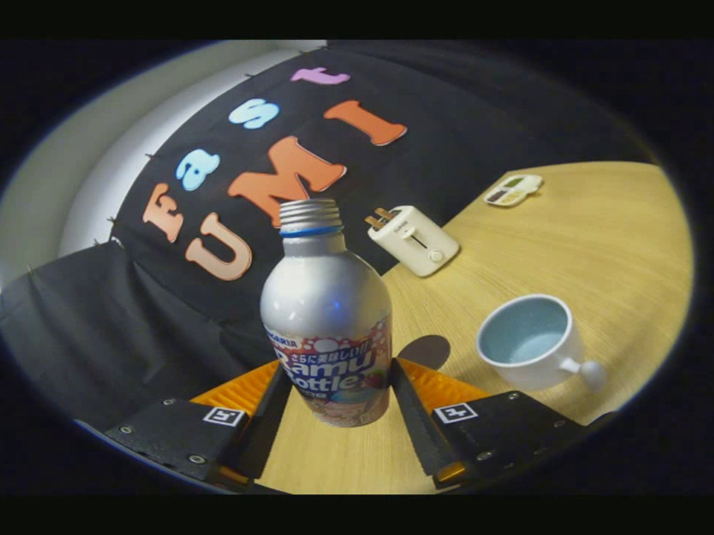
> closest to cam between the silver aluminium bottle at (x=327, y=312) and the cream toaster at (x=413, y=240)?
The silver aluminium bottle.
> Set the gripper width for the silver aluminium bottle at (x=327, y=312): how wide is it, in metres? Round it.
~0.06 metres.
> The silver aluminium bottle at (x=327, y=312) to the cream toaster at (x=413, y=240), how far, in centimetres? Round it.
~45 centimetres.
